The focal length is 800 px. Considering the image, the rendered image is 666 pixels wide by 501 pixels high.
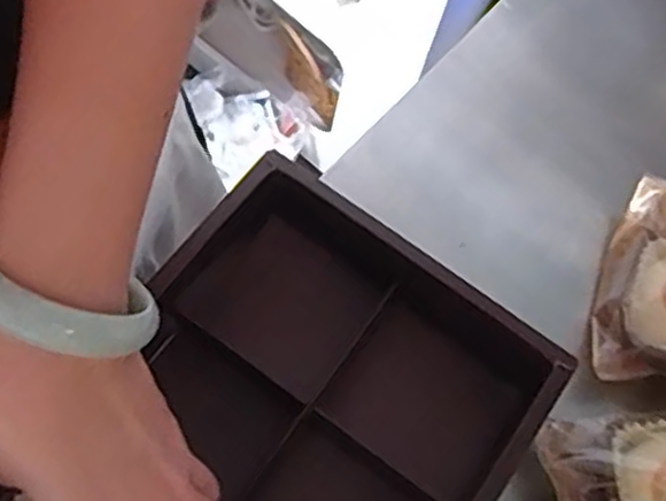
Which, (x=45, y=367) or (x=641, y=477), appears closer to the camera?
(x=45, y=367)

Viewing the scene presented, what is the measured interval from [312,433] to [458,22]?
0.71 metres

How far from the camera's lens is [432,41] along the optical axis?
1019 millimetres

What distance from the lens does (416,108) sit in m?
1.24

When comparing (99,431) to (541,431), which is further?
(541,431)

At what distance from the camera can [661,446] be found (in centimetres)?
38.1

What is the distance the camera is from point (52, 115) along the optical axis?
0.23 metres

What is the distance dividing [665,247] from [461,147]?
792mm

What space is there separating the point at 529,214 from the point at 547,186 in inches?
1.76

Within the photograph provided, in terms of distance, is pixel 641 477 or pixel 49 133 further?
pixel 641 477

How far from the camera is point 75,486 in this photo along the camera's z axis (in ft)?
0.83

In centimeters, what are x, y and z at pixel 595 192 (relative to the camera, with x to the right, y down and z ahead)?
(35.4, -7.8, 111.3)

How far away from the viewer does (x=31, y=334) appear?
0.765ft

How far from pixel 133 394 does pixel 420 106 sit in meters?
1.02

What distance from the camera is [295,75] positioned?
4.514 ft

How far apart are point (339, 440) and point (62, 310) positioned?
191mm

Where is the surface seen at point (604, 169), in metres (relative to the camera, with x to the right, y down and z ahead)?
(0.363, -0.108, 1.107)

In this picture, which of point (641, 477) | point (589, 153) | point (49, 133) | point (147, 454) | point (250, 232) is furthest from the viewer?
point (589, 153)

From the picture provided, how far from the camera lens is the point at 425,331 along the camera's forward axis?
1.395ft

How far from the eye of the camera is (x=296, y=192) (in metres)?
0.43

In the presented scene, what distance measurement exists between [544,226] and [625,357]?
74.2 centimetres

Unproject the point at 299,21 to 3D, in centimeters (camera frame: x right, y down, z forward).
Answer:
(-4.8, -32.0, 113.6)

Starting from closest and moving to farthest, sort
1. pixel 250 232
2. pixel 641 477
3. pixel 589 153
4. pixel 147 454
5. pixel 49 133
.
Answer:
1. pixel 49 133
2. pixel 147 454
3. pixel 641 477
4. pixel 250 232
5. pixel 589 153
